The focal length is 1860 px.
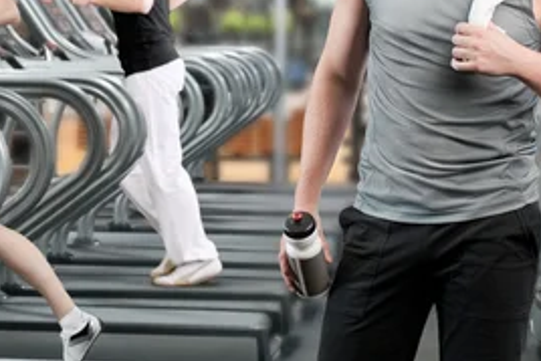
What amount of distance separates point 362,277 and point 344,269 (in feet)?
0.14

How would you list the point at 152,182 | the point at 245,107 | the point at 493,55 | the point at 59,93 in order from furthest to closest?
the point at 245,107 → the point at 152,182 → the point at 59,93 → the point at 493,55

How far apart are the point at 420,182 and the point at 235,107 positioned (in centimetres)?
609

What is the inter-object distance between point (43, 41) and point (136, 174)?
4.24 feet

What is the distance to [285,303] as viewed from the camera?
605cm

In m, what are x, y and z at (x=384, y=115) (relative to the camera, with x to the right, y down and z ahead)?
(0.17, -0.09, 2.72)

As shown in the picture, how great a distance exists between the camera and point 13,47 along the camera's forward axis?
7.42 m

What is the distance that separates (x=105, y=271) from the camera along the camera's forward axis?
652 centimetres

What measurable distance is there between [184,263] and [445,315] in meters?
3.48

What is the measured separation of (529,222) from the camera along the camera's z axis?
2705mm

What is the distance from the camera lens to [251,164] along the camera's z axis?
487 inches

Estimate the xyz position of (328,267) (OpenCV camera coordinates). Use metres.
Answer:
(0.08, 0.13, 2.73)

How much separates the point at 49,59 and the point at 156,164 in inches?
47.4

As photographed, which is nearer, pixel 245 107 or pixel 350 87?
pixel 350 87

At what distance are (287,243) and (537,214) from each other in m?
0.37

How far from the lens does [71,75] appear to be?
210 inches

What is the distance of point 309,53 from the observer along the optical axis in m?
12.2

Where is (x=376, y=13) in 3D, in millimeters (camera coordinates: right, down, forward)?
(152, -241, 2692)

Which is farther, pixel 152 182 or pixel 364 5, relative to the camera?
pixel 152 182

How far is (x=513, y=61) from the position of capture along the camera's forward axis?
2445 millimetres

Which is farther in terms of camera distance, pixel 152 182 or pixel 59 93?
pixel 152 182

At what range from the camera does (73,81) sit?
5327mm

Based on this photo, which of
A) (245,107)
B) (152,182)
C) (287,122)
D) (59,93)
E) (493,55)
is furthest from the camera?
(287,122)
